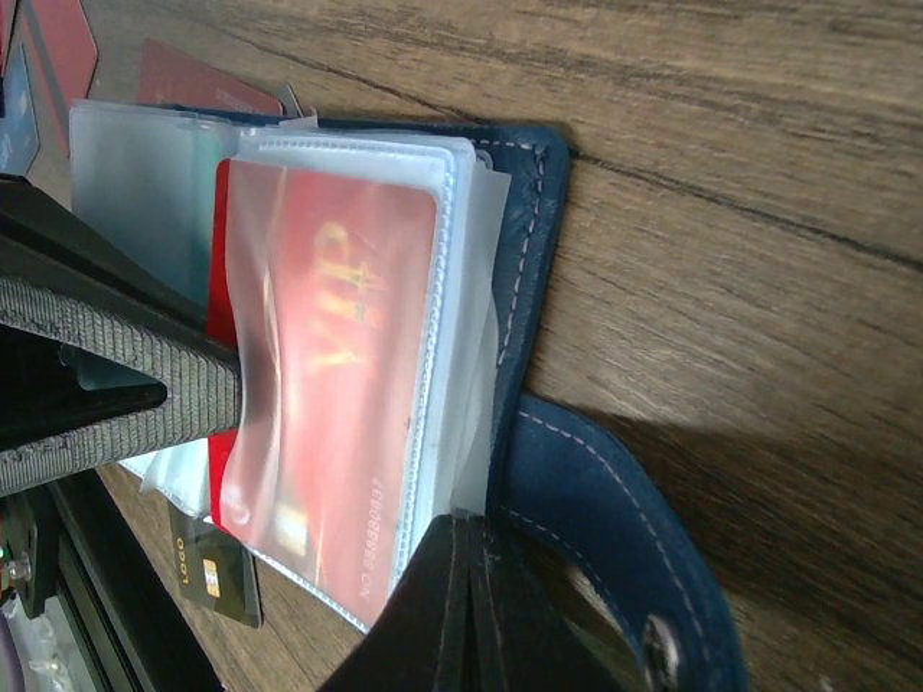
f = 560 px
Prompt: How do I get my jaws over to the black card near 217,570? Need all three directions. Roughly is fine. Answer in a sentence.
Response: Your fingertips get to the black card near 217,570 if you move the hand 8 cm to the left, 6 cm down and 5 cm forward.

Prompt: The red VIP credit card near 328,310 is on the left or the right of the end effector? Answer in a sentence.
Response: Relative to the gripper, the red VIP credit card near 328,310 is on the left.

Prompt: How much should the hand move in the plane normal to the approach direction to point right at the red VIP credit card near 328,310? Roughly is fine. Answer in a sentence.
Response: The gripper should go 3 cm to the left and 3 cm up.

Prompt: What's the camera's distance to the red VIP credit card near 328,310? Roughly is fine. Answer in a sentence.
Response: Measured from the camera, the red VIP credit card near 328,310 is 10 cm away.

